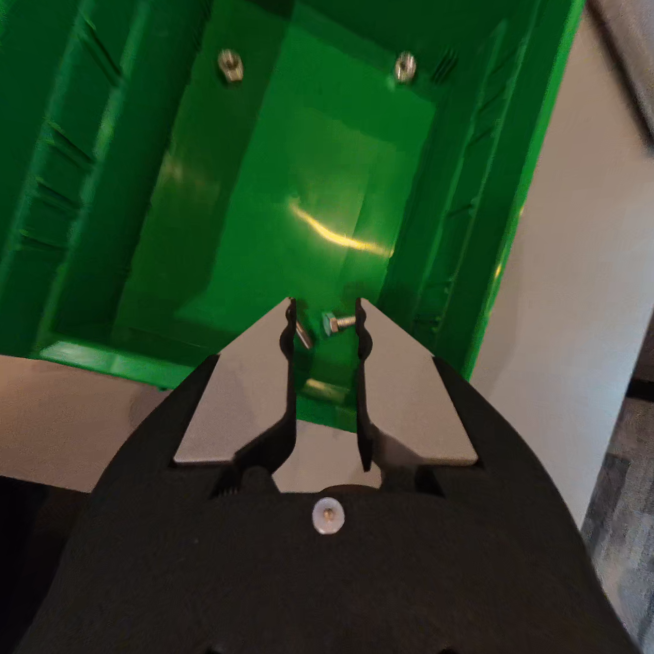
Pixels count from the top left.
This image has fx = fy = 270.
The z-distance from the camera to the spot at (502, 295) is 0.251 m.
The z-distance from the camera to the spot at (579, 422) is 0.275 m.
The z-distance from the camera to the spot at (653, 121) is 0.260 m.
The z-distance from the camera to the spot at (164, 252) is 0.193 m.
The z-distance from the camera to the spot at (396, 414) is 0.073 m.
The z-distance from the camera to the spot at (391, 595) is 0.041 m.
